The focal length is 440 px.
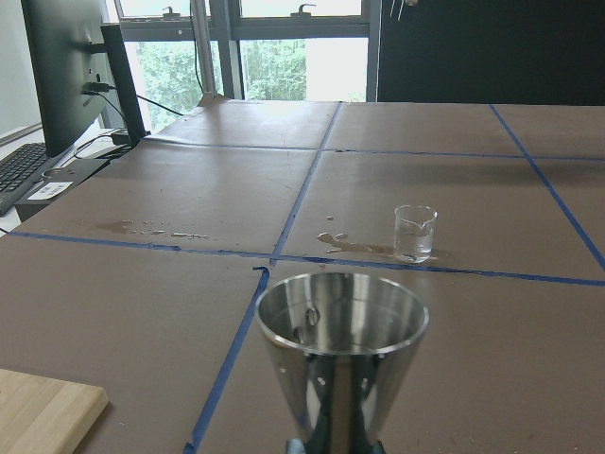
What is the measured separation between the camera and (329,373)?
0.565 ft

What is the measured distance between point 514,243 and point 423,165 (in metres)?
0.280

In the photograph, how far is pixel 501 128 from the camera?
99.2 centimetres

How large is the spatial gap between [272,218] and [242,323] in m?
0.231

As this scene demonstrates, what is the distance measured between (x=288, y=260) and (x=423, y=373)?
8.85 inches

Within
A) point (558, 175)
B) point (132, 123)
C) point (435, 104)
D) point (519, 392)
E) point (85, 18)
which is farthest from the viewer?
point (435, 104)

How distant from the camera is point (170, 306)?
483mm

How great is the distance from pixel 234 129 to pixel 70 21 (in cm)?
38.7

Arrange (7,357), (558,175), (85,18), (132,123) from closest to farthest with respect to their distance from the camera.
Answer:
(7,357)
(558,175)
(85,18)
(132,123)

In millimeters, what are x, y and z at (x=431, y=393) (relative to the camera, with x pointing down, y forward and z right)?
(140, 373, 109)

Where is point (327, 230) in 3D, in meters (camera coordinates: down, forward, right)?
(0.001, 0.620, 0.035)

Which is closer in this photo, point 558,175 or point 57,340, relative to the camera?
point 57,340

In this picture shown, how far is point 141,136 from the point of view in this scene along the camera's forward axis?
106.1cm

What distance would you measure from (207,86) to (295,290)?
1152mm

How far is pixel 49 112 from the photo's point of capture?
2.530 ft

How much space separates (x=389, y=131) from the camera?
992 mm

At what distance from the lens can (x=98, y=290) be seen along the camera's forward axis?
1.679 ft

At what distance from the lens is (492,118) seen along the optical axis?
3.475 feet

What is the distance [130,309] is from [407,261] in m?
0.329

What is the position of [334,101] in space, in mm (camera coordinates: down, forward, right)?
(-363, 1248, 88)

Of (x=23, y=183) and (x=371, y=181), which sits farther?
(x=23, y=183)

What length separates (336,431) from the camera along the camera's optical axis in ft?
0.597
